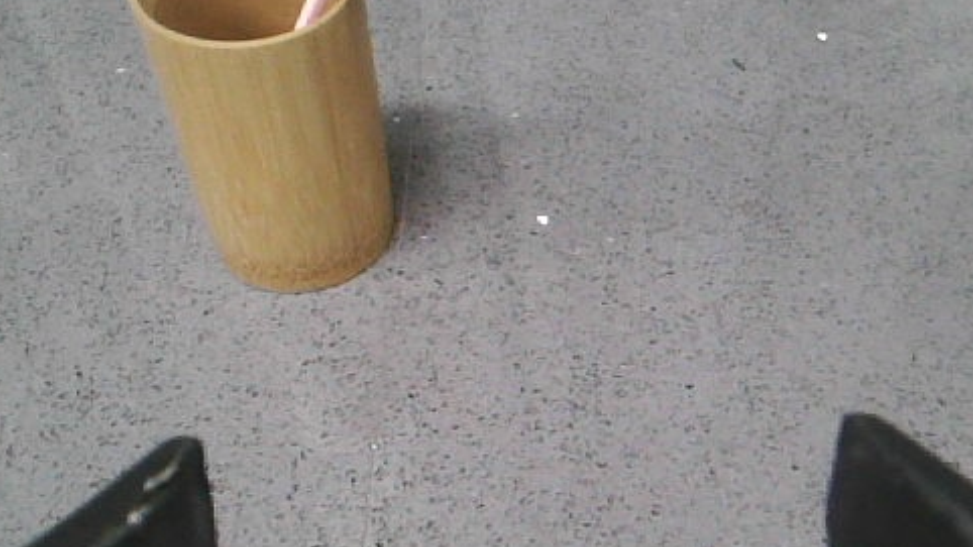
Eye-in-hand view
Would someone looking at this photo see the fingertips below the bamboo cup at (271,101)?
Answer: yes
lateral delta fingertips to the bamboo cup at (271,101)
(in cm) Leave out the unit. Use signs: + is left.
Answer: 8.6
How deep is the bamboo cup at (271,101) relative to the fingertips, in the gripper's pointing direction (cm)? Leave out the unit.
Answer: 22.7
